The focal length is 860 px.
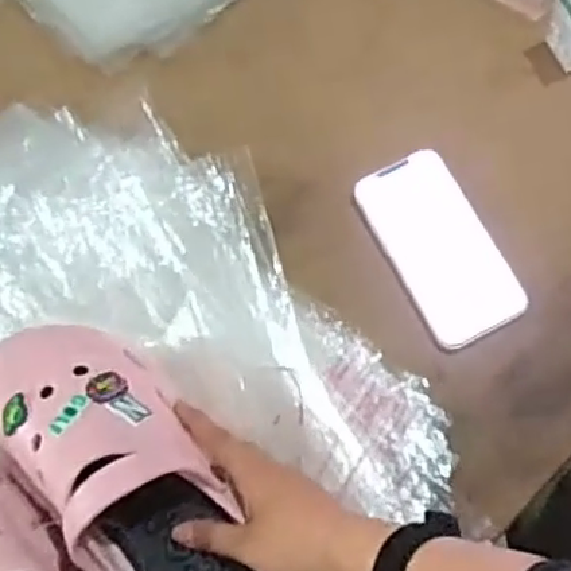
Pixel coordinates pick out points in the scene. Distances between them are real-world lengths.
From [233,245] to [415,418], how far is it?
0.19m

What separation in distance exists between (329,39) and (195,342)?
314 millimetres

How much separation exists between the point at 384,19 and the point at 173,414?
41.8cm

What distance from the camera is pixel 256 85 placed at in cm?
76.6

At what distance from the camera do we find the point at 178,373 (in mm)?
643

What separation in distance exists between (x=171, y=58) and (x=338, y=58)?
0.494 ft

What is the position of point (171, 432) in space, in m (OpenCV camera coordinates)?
(-0.070, 0.091, 0.557)

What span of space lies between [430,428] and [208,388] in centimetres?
16.7

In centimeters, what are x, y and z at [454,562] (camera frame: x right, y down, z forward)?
(8.4, 13.6, 43.4)

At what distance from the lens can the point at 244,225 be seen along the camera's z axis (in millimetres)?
657

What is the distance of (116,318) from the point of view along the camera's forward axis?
0.65 m

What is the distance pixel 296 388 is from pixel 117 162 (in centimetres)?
22.0

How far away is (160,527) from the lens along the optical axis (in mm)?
565

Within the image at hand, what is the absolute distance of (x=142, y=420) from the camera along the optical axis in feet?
1.80

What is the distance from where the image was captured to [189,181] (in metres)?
0.66

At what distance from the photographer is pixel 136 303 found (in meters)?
0.65

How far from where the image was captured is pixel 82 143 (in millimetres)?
675

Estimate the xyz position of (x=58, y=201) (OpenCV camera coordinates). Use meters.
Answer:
(-0.168, -0.064, 0.653)
